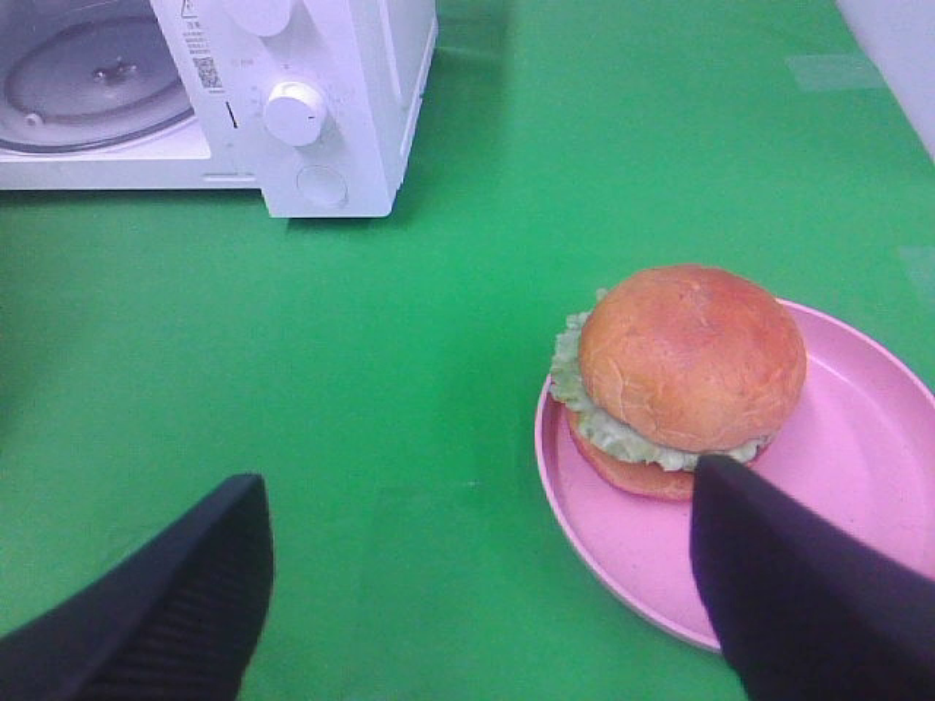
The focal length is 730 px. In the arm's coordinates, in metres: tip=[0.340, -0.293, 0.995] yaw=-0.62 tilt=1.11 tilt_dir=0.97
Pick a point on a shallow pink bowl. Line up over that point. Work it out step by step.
Shallow pink bowl: pixel (877, 440)
Where the gripper would land: below the picture
Gap right in the picture ≈ 0.217 m
Gap up in the picture ≈ 0.160 m
Picture right, in the arm's axes = (cos(yaw), sin(yaw)) = (cos(-0.62), sin(-0.62)) = (0.814, -0.581)
Picture up, in the arm's axes = (-sin(yaw), cos(yaw)) = (0.581, 0.814)
Move = gap right × picture right + gap up × picture up = 0.217 × (0.814, -0.581) + 0.160 × (0.581, 0.814) = (0.270, 0.004) m
Goal = tip + move = (0.340, -0.293) + (0.270, 0.004) = (0.610, -0.289) m
Distance to move = √(0.270² + 0.004²) = 0.270 m
Lined up already (within 0.02 m)? 0.270 ≥ 0.02, so no
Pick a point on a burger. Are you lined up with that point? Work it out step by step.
Burger: pixel (687, 358)
Where the gripper would land: below the picture
Gap right in the picture ≈ 0.098 m
Gap up in the picture ≈ 0.151 m
Picture right, in the arm's axes = (cos(yaw), sin(yaw)) = (cos(-0.62), sin(-0.62)) = (0.814, -0.581)
Picture up, in the arm's axes = (-sin(yaw), cos(yaw)) = (0.581, 0.814)
Move = gap right × picture right + gap up × picture up = 0.098 × (0.814, -0.581) + 0.151 × (0.581, 0.814) = (0.168, 0.066) m
Goal = tip + move = (0.340, -0.293) + (0.168, 0.066) = (0.508, -0.227) m
Distance to move = √(0.168² + 0.066²) = 0.180 m
Lined up (within 0.02 m)? 0.180 ≥ 0.02, so no
